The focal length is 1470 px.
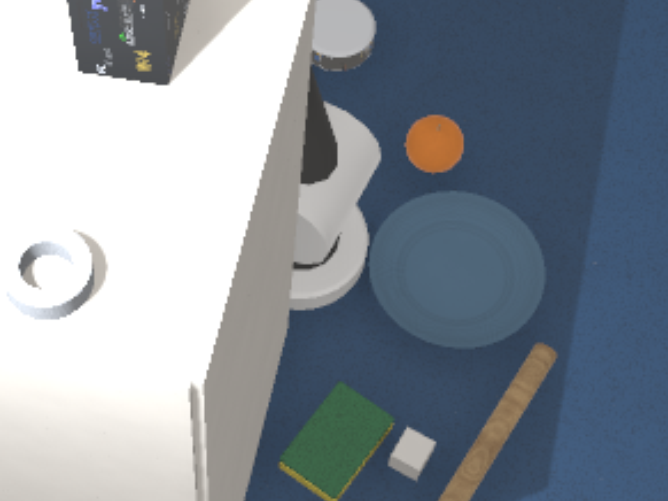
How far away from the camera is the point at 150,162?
909 mm

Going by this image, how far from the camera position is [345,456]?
4.675ft

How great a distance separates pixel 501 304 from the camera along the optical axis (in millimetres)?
1533

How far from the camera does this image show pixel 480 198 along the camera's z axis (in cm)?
157.5

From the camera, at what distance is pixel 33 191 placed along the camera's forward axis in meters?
0.89
